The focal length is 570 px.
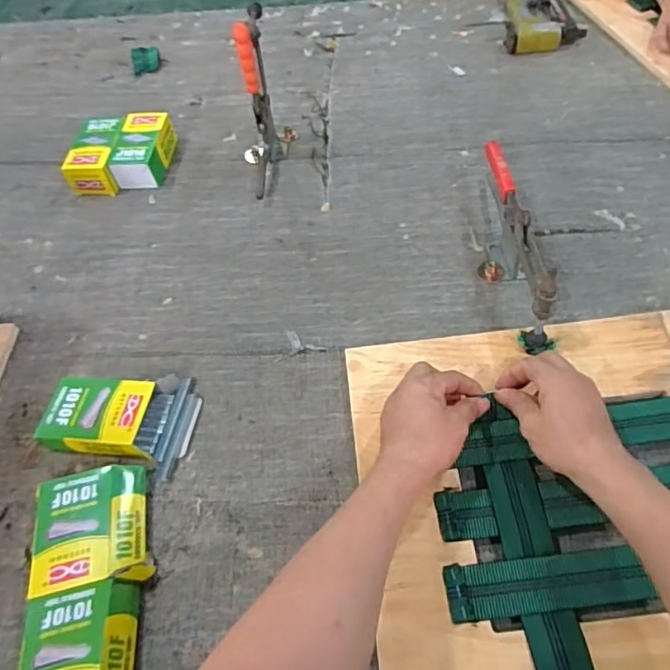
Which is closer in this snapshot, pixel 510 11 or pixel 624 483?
pixel 624 483

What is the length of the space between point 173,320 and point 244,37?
14.85 inches

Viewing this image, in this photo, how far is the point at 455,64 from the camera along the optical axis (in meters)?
0.984

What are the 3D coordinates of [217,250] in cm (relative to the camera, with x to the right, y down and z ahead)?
(-16.0, -11.8, 80.2)

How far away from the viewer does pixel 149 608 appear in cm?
55.7

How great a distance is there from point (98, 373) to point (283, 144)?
45.5 cm

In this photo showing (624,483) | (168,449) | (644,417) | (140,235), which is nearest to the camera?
(624,483)

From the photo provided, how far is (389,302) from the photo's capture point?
70.5cm

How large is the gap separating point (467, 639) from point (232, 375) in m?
0.367

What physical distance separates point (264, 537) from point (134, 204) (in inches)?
21.30

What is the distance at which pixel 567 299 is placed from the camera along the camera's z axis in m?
0.677

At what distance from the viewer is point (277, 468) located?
0.615 m

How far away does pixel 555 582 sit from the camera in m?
0.501

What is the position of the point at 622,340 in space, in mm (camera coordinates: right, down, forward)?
(323, 6, 615)

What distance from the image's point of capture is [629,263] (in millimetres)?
694

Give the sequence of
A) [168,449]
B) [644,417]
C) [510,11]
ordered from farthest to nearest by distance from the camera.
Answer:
[510,11]
[168,449]
[644,417]

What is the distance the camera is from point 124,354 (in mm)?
717

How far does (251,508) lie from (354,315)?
9.94 inches

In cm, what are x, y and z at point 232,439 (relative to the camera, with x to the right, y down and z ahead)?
(-10.9, 11.3, 64.0)

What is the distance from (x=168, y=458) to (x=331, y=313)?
247 mm

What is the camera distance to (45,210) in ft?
2.898

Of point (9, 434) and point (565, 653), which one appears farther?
point (9, 434)

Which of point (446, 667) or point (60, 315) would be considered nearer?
point (446, 667)
